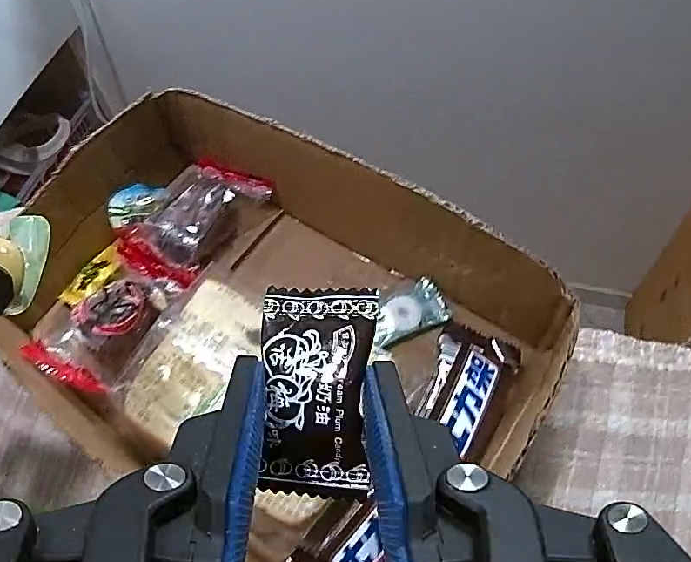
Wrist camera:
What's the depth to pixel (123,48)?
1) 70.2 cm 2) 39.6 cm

1

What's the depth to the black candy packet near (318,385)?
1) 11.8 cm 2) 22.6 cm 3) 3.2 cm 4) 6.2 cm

1

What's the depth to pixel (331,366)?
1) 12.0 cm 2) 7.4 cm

1

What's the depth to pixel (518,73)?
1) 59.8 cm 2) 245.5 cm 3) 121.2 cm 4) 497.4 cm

1

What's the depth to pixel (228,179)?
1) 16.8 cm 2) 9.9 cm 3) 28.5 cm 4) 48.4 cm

3

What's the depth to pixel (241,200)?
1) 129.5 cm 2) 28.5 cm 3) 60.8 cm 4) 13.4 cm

2

